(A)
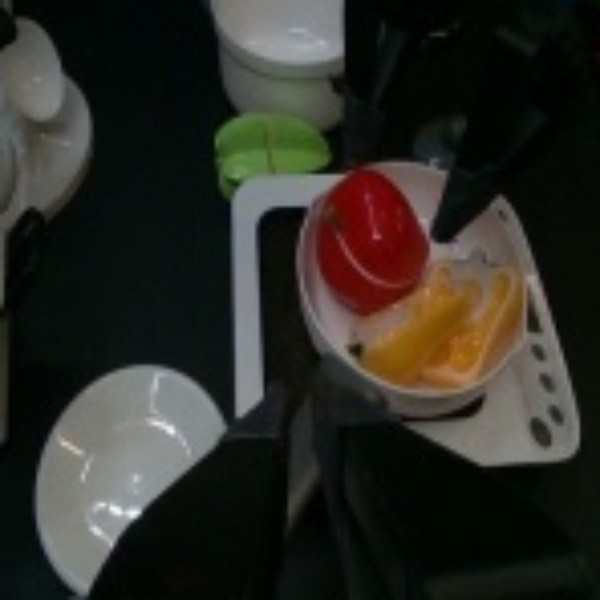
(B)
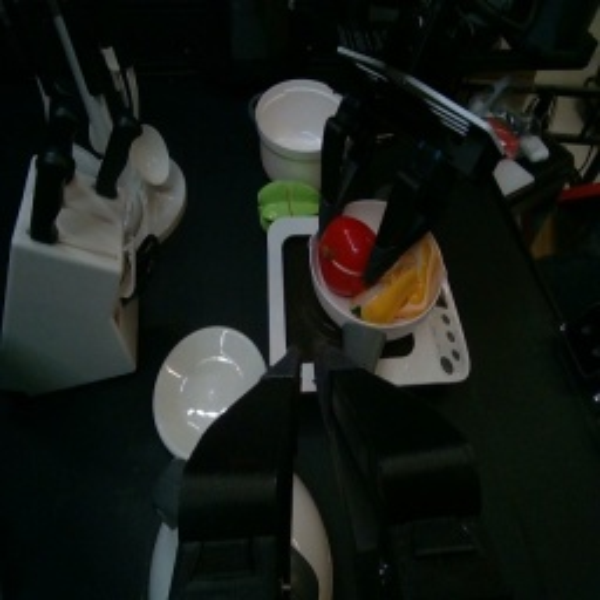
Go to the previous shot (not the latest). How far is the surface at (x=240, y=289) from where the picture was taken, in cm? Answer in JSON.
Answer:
{"estimate_cm": 35.5}
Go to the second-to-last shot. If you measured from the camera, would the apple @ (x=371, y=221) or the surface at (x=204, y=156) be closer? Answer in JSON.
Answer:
{"estimate": "apple @ (x=371, y=221)"}
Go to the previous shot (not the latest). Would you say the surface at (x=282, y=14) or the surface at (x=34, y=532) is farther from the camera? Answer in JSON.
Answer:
{"estimate": "surface at (x=282, y=14)"}
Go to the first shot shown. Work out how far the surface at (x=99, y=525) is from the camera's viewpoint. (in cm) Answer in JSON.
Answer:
{"estimate_cm": 30.1}
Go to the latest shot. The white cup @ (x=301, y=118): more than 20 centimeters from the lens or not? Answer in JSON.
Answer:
{"estimate": true}
